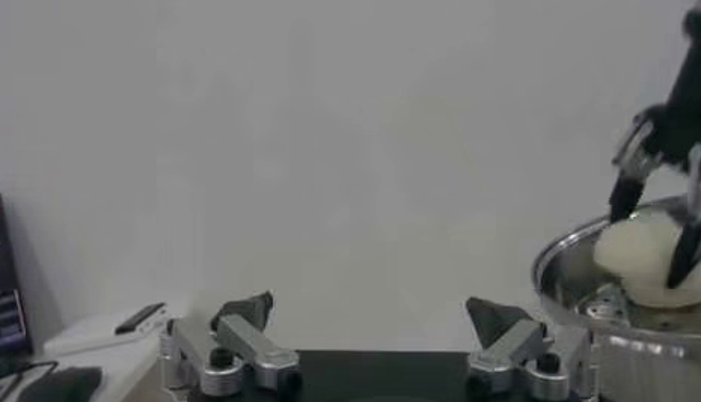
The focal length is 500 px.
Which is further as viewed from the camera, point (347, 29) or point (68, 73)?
point (68, 73)

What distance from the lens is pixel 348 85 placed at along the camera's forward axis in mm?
685

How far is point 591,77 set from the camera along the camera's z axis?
646 mm

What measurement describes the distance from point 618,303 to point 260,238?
1.558ft

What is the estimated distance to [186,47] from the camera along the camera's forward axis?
702mm

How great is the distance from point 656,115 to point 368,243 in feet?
1.396

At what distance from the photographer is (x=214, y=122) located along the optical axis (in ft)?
2.354

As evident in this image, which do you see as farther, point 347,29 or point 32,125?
point 32,125

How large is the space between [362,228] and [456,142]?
0.180 meters

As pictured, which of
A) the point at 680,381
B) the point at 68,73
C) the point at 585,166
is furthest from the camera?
the point at 68,73

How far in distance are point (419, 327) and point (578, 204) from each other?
11.27 inches

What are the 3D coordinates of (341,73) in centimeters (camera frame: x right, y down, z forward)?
(-1.3, -17.8, 68.3)

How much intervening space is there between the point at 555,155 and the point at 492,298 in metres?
0.222

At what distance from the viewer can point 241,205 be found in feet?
2.416

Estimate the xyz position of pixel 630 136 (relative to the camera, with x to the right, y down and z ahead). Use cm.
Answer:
(22.8, -5.3, 39.9)

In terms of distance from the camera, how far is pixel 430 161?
693 mm

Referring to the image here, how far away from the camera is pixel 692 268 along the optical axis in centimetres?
41.8

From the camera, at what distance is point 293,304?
0.757 m

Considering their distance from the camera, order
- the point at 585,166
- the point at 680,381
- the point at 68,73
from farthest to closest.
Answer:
the point at 68,73 → the point at 585,166 → the point at 680,381

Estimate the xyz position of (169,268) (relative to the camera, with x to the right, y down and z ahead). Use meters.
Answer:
(-0.279, 0.104, 0.769)

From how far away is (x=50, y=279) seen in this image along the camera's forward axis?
2.608 ft

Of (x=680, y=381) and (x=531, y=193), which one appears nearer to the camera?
(x=680, y=381)

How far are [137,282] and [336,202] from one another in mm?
342
